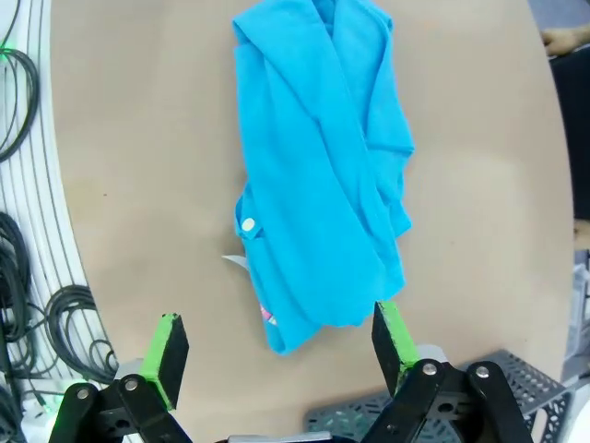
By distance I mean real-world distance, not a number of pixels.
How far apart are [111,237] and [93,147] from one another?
0.310 feet

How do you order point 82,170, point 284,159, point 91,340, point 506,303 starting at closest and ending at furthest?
point 284,159 → point 82,170 → point 506,303 → point 91,340

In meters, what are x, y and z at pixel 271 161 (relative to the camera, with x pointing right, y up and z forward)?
(-0.019, 0.055, 0.267)

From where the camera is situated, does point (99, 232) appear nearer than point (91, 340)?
Yes

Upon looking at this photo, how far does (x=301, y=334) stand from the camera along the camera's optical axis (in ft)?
1.00

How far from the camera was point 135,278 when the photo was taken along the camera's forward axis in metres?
0.32

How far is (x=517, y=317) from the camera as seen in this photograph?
35.0 centimetres

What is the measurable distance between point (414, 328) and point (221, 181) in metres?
0.25

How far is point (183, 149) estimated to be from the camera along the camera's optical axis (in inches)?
11.72

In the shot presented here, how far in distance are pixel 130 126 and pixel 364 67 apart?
225 millimetres

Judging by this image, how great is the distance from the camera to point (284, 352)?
31.1 centimetres

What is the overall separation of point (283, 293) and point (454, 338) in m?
0.21

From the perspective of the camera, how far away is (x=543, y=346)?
1.191 ft

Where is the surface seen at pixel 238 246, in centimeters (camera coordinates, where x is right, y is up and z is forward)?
(-5.4, -1.6, 31.5)

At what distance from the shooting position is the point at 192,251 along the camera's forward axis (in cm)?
31.4

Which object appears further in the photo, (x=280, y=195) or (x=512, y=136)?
(x=512, y=136)

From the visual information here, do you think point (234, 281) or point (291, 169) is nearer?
point (291, 169)

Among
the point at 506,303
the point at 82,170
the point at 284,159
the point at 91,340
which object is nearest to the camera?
the point at 284,159

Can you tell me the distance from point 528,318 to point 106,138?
0.54 m

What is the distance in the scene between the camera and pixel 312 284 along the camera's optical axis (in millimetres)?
277

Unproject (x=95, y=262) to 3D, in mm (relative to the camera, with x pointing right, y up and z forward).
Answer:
(-210, -34, 309)

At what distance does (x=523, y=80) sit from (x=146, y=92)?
418 mm

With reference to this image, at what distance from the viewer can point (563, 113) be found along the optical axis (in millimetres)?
394
